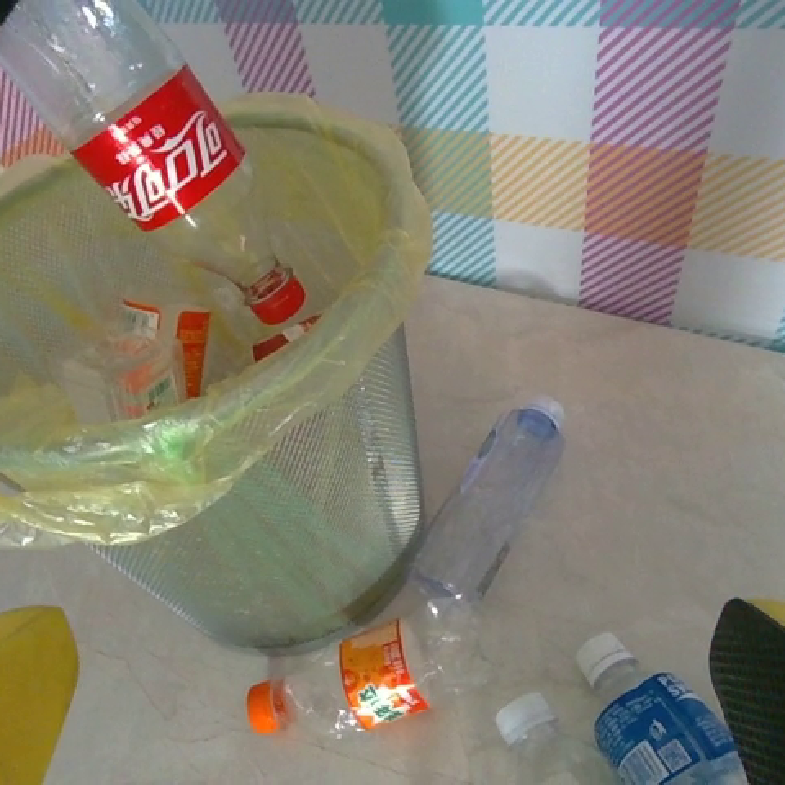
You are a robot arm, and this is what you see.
In the camera image, does the red label near (170, 151) fail to be on the gripper's left?
A: no
B: yes
Answer: A
Compared with the spot now at the image centre, does the red label near (170, 151) slip out of the picture earlier or later when the camera turns right?
A: earlier
B: later
Answer: A
Loading items starting from the right side of the image, is the larger bottle near (105, 77) loaded before or after the orange label near (381, 690)?
A: after
B: before
Answer: A
Which way, left or right in the image, would the larger bottle near (105, 77) be shoved if the orange label near (381, 690) were pushed straight into it?
A: left
B: right
Answer: A
If someone said the larger bottle near (105, 77) is nearer the camera than the orange label near (381, 690), would they be right or wrong?
A: right
B: wrong
Answer: A
A list sorted from nearest to farthest from the camera puts the orange label near (381, 690) before the larger bottle near (105, 77). Is that order wrong or correct?
A: correct
B: wrong
Answer: B
